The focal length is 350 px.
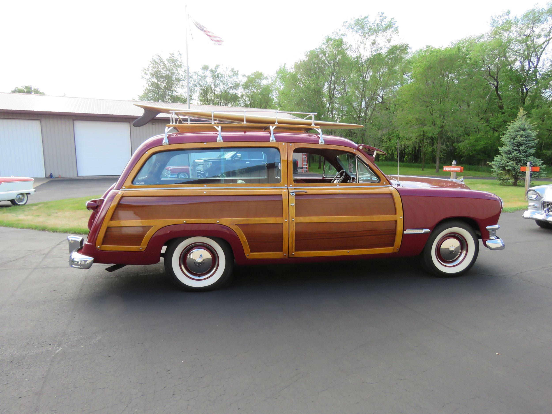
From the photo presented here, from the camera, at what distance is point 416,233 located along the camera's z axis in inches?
171

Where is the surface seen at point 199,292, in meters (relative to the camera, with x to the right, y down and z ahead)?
(-0.89, 1.00, 4.13)

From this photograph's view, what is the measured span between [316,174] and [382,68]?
82.8ft

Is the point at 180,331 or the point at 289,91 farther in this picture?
the point at 289,91

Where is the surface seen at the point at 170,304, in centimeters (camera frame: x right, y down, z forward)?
(-113, 105, 380)

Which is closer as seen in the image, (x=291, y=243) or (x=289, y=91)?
(x=291, y=243)

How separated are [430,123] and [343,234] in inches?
1105

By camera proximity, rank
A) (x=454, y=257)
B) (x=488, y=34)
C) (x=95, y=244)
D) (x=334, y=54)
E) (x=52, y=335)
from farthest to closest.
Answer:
(x=488, y=34)
(x=334, y=54)
(x=454, y=257)
(x=95, y=244)
(x=52, y=335)

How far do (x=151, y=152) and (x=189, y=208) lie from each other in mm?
780

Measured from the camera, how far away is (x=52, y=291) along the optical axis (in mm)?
4156

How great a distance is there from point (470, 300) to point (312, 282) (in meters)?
1.77

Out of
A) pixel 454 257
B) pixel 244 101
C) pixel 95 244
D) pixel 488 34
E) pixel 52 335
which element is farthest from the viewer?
pixel 244 101

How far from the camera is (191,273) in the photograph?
4.13 m

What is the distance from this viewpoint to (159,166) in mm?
4035

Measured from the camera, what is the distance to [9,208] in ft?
31.6

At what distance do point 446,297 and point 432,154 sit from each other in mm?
44935

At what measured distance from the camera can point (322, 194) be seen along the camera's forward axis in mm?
4145

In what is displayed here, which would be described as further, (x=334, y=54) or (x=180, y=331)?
(x=334, y=54)

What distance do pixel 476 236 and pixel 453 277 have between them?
61cm

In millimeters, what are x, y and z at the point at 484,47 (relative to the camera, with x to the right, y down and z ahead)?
(18552, -14177, 31578)

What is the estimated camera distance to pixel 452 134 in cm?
2827

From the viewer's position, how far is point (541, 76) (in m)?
31.7

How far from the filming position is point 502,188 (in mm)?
16031
